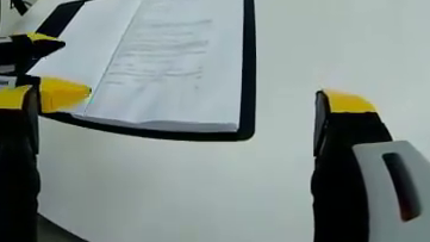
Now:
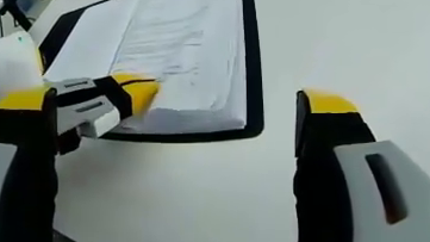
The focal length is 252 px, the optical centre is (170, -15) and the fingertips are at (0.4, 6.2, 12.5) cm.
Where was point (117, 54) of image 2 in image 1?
[117, 49]
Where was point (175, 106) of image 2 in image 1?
[173, 106]
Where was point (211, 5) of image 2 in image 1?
[215, 14]
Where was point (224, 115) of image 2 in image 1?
[221, 118]
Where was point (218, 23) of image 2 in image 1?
[221, 32]
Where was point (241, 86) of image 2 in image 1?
[237, 92]
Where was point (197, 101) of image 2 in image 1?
[196, 103]
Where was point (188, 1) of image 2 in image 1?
[192, 8]
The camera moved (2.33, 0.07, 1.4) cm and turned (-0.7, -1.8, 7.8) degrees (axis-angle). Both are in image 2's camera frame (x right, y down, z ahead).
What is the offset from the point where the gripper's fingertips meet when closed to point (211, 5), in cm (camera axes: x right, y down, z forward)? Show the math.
In image 1: (215, 14)
Lens distortion: small
With the camera's turn undone = (215, 14) rotated by (0.7, 1.8, -7.8) degrees = (226, 4)
Parallax in x = 226 - 211 = 15 px
Pixels from centre = 226 - 170 = 56 px
Depth = (focal length · move right - pixels from centre · move ahead) / parallax = (252 · 2.33 - 56 · 1.4) / 15 = (587.16 - 78.4) / 15 = 508.76 / 15 = 33.9 cm
Right of the camera = (x - centre x) · depth / focal length = (211 - 170) · 33.9 / 252 = 5.5 cm
Down from the camera = (y - centre y) · depth / focal length = (5 - (-15)) · 33.9 / 252 = 2.7 cm
From the fingertips = (right, down, depth) - fingertips = (5.5, 2.7, 33.9) - (0.4, 6.2, 12.5) = (5.1, -3.5, 21.4) cm
Would closing now pinch that exact spot? no
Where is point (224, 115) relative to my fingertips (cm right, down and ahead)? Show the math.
In image 1: (221, 118)
Lens distortion: too large to triangulate
Depth ≈ 19.7 cm
Right of the camera ≈ 4.7 cm
Down from the camera ≈ 11.4 cm
From the fingertips = (right, down, depth) - fingertips = (4.7, 11.4, 19.7) - (0.4, 6.2, 12.5) = (4.3, 5.2, 7.2) cm
Would closing now pinch that exact spot? no
